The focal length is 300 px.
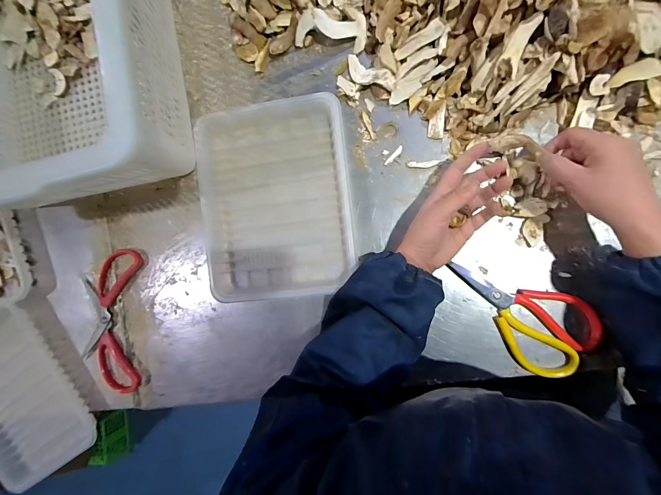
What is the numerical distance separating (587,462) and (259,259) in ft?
1.280

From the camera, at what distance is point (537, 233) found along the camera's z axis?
0.372 meters

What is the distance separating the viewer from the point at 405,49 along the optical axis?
0.389 metres

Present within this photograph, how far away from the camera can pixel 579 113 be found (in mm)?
361

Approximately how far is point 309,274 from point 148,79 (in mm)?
298

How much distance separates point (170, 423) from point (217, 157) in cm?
158.4

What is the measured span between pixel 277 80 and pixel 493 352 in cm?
47.8

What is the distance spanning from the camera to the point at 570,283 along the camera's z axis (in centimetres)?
37.5

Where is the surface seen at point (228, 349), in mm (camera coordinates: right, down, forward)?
(-154, 154, 456)

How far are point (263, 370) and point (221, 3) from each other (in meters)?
0.540

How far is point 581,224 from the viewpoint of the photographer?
371mm

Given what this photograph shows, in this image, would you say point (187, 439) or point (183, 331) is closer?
point (183, 331)

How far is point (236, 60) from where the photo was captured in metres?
0.440

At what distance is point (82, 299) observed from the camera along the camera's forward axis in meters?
0.499

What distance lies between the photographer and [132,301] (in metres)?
0.492

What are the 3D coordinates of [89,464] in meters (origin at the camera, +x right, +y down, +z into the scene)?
(-1.101, 0.995, 1.381)

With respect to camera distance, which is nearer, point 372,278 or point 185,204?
point 372,278

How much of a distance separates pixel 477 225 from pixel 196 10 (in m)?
0.506

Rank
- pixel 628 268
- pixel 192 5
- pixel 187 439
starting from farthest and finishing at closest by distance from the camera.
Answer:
pixel 187 439, pixel 192 5, pixel 628 268

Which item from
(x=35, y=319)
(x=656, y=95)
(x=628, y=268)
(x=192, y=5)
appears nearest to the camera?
(x=628, y=268)

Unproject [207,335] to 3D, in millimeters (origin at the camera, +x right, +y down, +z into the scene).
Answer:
(-188, 135, 462)

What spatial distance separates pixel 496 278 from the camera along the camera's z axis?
39.1cm

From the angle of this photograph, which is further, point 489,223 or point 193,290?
point 193,290
